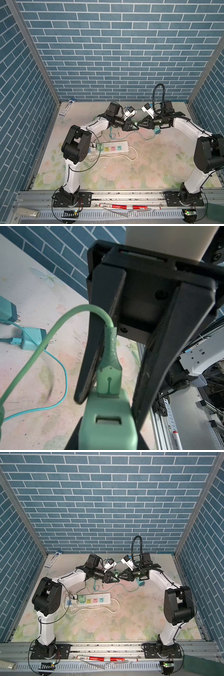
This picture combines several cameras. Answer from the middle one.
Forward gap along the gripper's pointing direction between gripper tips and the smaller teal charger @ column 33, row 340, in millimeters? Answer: Around 166 mm to go.
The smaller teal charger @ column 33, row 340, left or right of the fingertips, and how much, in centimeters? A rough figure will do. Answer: Approximately 14 cm to the left.
